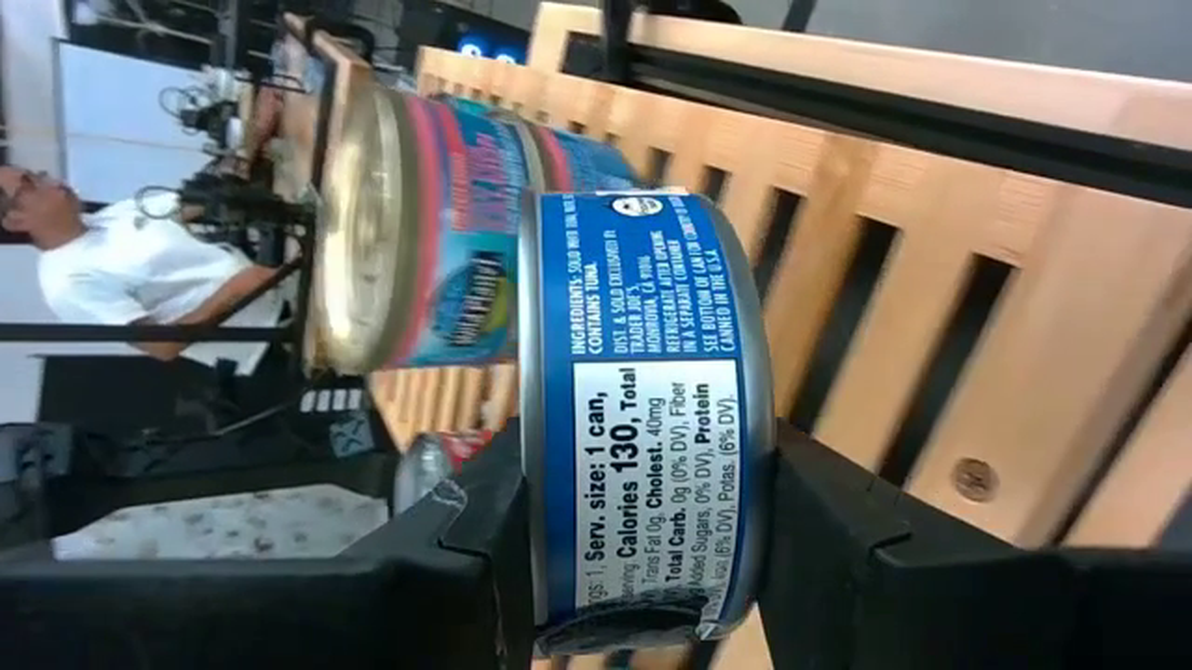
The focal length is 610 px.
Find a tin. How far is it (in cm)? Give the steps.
Location: (647, 388)
Endpoints: (521, 424), (773, 418)
Span in the image = √((773 − 521)² + (424 − 418)²) = 252 px
Physical span ≈ 3.5 cm
Depth = focal length × physical span ÷ span in the image = 610 × 3.5 ÷ 252 = 8.5 cm
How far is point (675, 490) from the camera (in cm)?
8.2
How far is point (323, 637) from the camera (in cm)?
3.5
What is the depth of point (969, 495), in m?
0.118
